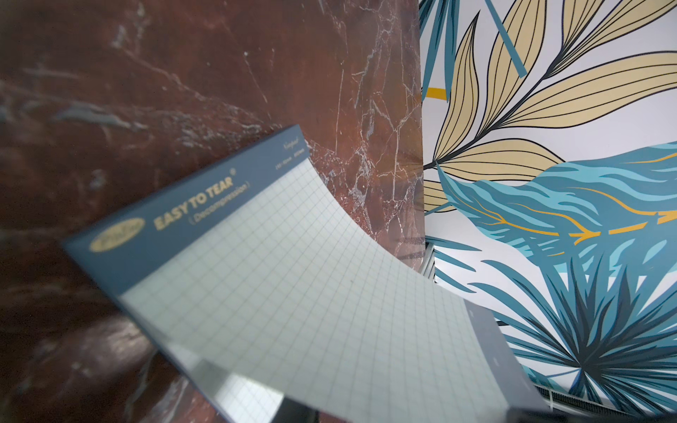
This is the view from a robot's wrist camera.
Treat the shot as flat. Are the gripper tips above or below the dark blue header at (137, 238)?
below
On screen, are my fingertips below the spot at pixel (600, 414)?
no
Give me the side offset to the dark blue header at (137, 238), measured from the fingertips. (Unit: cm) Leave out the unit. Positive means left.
+5.6
